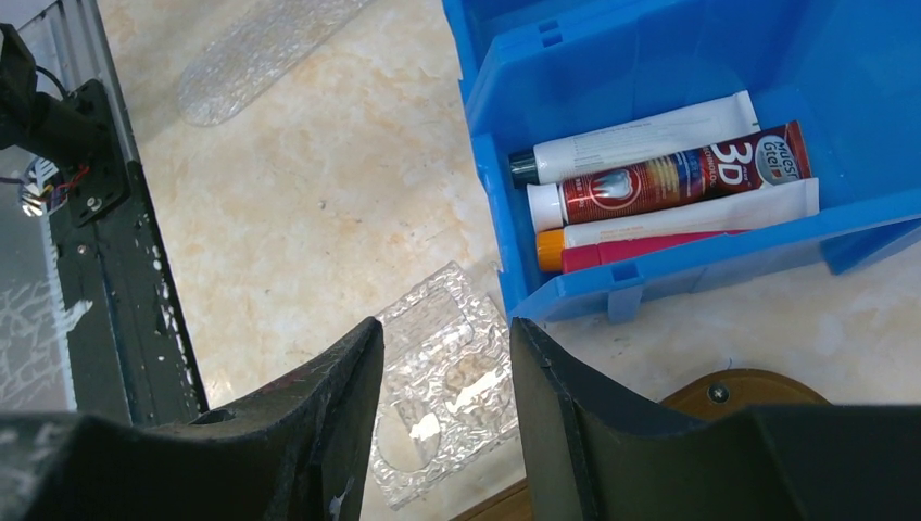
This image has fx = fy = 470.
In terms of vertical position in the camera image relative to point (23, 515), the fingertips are further up.
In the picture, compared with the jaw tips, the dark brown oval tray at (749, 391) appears lower.
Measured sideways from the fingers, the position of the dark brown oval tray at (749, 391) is 164 mm right.
